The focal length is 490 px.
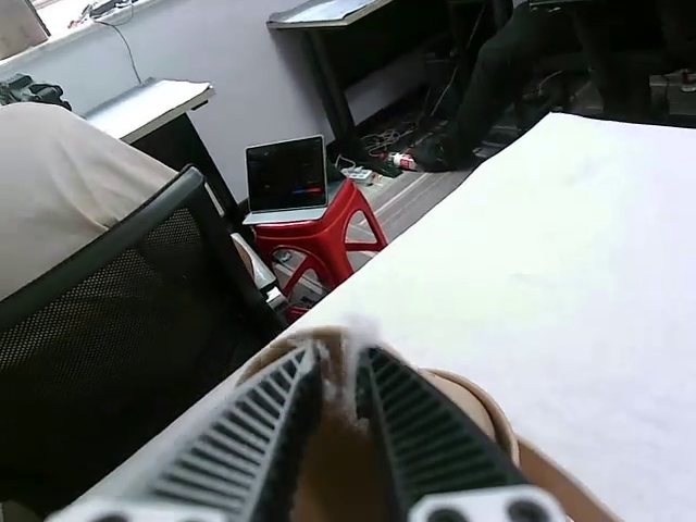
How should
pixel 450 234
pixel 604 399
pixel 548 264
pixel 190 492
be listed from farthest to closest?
pixel 450 234, pixel 548 264, pixel 604 399, pixel 190 492

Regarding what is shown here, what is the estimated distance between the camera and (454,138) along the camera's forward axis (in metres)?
2.209

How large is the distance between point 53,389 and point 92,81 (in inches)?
72.56

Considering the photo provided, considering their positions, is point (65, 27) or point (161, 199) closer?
point (161, 199)

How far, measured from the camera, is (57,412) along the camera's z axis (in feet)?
2.080

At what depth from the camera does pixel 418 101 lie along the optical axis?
9.389ft

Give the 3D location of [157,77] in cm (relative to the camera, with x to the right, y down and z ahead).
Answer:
(-84.4, -81.5, 216.9)

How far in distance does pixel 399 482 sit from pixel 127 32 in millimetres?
2398

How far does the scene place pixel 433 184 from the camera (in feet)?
7.178

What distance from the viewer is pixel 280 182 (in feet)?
5.129

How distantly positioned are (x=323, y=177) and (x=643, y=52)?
1.121 meters

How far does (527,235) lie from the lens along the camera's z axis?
0.528 meters

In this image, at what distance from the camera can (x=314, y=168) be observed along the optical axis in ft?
4.943

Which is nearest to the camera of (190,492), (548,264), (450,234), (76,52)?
(190,492)

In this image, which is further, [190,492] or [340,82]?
[340,82]

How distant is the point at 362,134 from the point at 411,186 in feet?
2.107

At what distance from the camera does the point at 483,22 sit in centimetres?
222.7

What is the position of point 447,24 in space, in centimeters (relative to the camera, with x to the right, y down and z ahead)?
(52.9, -128.4, 265.4)

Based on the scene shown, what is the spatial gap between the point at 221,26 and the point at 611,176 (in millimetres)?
2126

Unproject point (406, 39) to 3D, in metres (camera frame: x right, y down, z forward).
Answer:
(0.303, -1.185, 2.613)

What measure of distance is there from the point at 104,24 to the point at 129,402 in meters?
1.902

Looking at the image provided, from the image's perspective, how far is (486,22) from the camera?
2.218 metres

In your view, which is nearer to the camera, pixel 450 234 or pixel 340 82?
pixel 450 234
